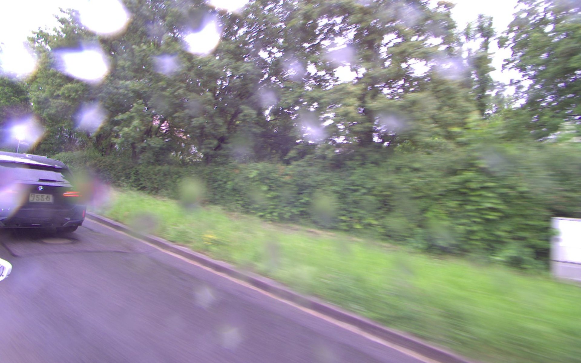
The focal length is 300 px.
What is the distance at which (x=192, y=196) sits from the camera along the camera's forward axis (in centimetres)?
1389

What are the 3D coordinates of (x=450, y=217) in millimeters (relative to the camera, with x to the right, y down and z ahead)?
(4336, 722, 8187)

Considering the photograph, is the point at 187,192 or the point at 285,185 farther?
the point at 187,192

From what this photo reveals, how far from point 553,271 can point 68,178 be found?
10.6 meters

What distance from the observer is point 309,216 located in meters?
10.8

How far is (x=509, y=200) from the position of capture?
7.40 metres

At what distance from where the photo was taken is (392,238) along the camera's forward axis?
9.19 meters

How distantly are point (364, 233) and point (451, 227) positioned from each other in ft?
8.17

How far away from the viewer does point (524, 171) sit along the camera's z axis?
23.7 ft

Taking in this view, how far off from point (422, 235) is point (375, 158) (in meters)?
2.96

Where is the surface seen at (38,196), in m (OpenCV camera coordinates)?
(-4.27, 0.12, 5.03)

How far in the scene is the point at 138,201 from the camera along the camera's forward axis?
940cm

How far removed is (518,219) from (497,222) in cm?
43

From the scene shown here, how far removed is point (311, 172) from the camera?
10.8 meters

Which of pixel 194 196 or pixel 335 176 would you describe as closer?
pixel 335 176

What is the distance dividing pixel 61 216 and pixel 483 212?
931 cm

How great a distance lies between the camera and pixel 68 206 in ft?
18.0

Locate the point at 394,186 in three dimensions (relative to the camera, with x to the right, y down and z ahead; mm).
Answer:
(3028, -95, 8827)

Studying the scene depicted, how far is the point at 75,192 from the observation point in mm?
5463

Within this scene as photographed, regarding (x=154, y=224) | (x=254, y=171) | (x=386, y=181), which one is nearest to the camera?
(x=154, y=224)

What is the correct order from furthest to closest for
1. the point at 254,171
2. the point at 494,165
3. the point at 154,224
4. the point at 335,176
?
the point at 254,171, the point at 335,176, the point at 494,165, the point at 154,224

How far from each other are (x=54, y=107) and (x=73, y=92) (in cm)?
280
